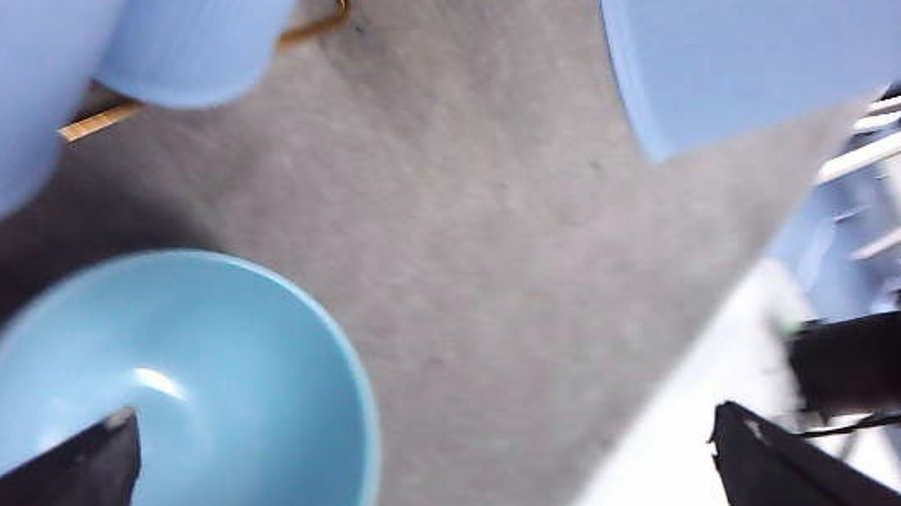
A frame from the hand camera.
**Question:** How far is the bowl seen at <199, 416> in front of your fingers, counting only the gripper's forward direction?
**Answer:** 12.4cm.

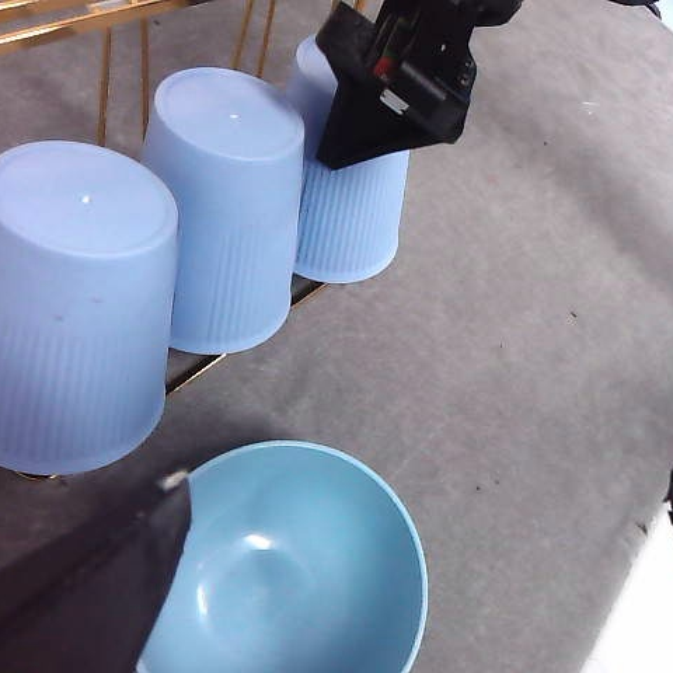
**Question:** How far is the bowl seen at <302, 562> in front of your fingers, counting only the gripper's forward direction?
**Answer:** 14.6cm.

